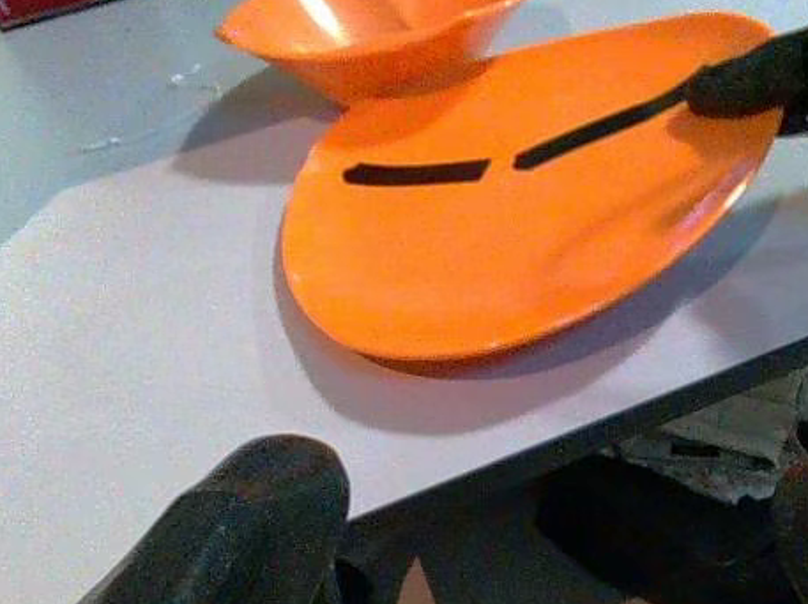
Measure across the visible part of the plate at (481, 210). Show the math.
Actual size: about 21.0 cm
Opposite edges: (287, 275), (779, 111)
Apparent size = sqrt((779 - 287)^2 + (275 - 111)^2) = 519 px
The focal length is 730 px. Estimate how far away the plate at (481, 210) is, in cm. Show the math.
Distance from the camera = focal length * actual size / apparent size = 730 * 21.0 / 519 = 29.5 cm
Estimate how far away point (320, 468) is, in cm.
9.0
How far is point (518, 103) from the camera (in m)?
0.377
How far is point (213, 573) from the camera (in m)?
0.065
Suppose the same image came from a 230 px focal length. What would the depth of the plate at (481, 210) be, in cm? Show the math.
Distance from the camera = focal length * actual size / apparent size = 230 * 21.0 / 519 = 9.3 cm
